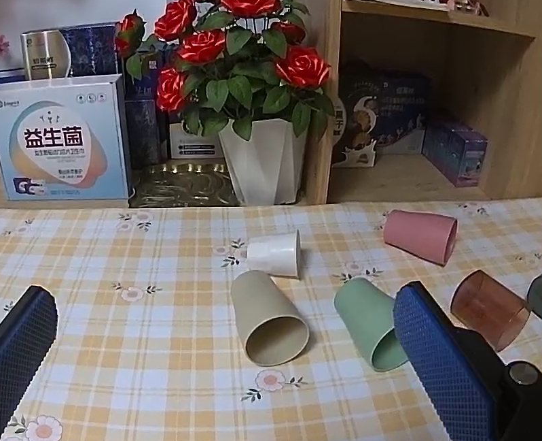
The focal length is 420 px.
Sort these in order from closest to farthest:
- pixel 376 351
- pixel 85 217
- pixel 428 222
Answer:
pixel 376 351 → pixel 428 222 → pixel 85 217

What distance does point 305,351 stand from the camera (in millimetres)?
465

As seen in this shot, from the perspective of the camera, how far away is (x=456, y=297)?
49.2 cm

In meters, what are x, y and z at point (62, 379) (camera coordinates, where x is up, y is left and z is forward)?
(-0.180, 0.218, 0.392)

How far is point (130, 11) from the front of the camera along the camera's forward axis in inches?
33.43

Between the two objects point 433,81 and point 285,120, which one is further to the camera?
point 433,81

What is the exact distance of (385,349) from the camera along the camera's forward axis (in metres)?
0.461

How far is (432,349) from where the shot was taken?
9.8 cm

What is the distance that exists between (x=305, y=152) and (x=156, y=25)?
1.124 ft

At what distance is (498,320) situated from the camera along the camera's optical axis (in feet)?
1.423

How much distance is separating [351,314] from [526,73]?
0.601 meters

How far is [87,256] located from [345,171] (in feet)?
1.910

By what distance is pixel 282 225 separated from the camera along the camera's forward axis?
69.0 cm

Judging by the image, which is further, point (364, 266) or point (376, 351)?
point (364, 266)

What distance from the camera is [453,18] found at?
588mm

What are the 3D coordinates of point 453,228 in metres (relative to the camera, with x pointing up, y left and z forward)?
(-0.018, -0.283, 0.607)

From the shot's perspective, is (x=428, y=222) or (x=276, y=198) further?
(x=276, y=198)

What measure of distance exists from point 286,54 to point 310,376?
42.4 cm

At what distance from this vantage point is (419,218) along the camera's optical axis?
23.90 inches

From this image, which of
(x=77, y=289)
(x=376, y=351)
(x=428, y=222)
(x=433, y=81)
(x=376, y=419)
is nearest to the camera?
(x=376, y=419)

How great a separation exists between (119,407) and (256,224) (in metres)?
0.386

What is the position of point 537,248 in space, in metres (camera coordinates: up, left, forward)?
(-0.065, -0.484, 0.647)

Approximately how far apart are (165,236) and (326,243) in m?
0.252
